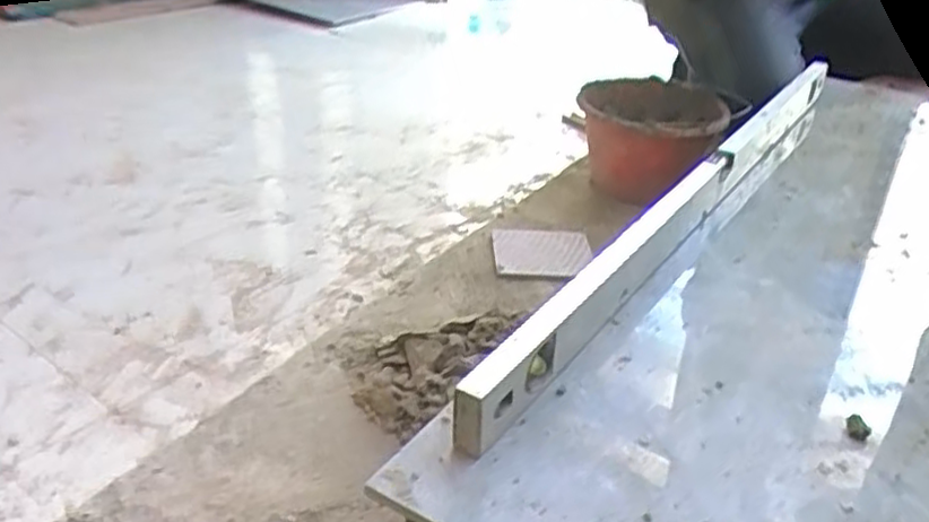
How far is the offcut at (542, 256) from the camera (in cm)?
115.5
